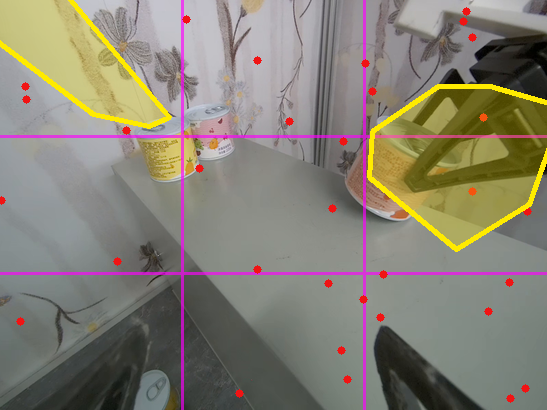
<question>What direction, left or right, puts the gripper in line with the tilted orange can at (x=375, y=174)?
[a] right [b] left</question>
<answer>a</answer>
